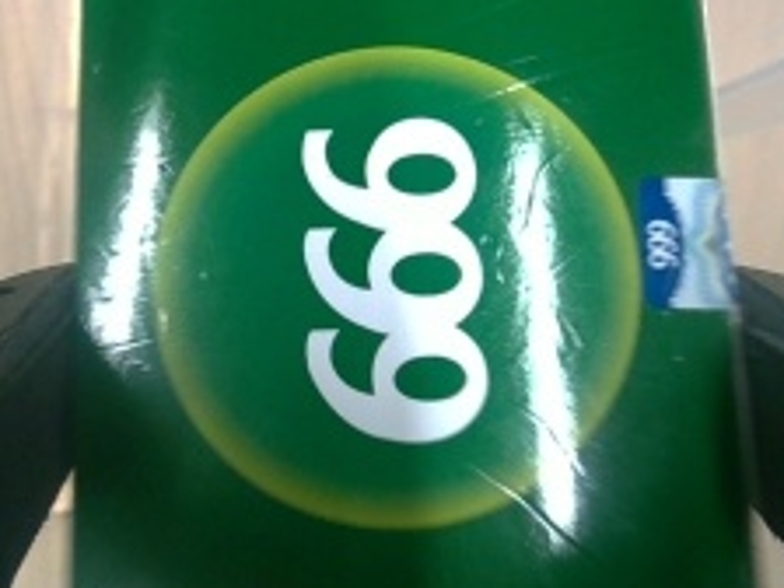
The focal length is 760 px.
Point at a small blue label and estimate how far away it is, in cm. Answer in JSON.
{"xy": [680, 208], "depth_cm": 8.4}
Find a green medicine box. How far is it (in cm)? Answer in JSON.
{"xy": [411, 474], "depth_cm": 8.6}
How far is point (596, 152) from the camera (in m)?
0.093
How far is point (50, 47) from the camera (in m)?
0.172
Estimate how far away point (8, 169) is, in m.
0.175
